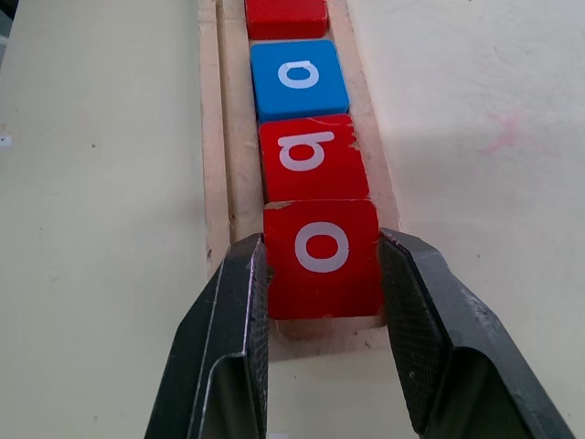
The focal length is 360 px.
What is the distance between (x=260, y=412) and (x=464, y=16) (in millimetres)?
171

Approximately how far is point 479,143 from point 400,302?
8.1 centimetres

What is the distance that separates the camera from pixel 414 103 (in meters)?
0.135

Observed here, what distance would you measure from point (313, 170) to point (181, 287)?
5.3 centimetres

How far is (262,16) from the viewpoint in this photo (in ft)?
0.446

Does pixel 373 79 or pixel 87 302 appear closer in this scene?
pixel 87 302

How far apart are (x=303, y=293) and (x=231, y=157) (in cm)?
5.2

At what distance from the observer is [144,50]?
13.8 centimetres

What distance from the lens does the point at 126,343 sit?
10.0 centimetres

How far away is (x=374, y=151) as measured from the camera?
0.118 meters

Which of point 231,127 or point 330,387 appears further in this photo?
point 231,127

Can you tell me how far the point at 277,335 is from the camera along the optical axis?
102 millimetres

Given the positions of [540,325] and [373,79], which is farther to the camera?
[373,79]

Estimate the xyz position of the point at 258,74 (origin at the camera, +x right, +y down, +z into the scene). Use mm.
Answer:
(-11, -51, 126)

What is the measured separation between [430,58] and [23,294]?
16.6 cm

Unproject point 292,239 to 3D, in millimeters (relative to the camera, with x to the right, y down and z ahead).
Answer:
(1, 5, 96)

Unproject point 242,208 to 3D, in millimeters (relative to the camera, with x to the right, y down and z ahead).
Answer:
(-14, -3, 112)

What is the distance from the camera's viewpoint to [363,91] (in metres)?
0.126

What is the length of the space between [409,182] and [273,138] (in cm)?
4.8

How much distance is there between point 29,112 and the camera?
0.424 feet

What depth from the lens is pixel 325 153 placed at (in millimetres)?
115
